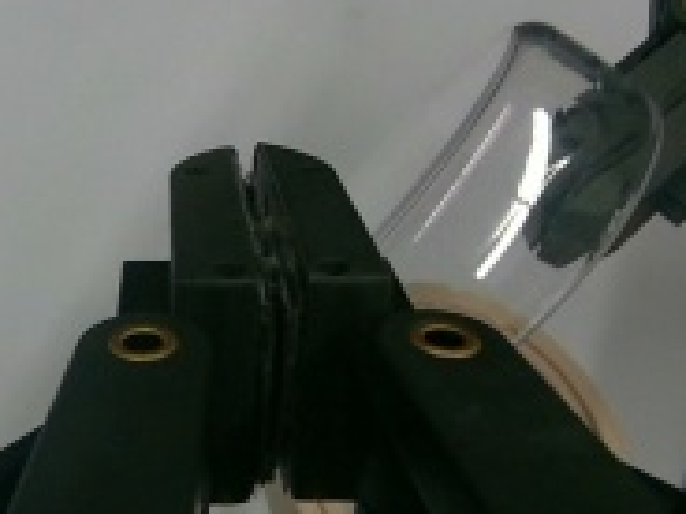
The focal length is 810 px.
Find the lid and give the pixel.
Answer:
(493, 202)

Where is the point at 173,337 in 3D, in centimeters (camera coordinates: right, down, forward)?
(-1.6, 0.8, 7.6)

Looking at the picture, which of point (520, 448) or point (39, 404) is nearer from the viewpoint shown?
point (520, 448)

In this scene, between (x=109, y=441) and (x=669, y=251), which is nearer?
(x=109, y=441)

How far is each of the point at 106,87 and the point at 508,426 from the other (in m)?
0.286

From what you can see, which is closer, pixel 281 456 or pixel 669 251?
pixel 281 456

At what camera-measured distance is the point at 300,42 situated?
1.211 feet

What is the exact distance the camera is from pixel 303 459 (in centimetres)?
8.9

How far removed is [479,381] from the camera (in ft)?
0.242

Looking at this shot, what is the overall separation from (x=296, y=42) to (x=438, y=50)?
70 millimetres

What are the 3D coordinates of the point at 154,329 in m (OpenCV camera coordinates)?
(-0.018, 0.007, 0.077)

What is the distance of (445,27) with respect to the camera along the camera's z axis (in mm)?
404

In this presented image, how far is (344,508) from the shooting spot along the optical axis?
0.542ft

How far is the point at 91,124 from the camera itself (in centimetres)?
30.7

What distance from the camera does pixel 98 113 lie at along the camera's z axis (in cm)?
31.1

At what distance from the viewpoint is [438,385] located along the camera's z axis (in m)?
0.073

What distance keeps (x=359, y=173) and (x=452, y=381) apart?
0.268 meters
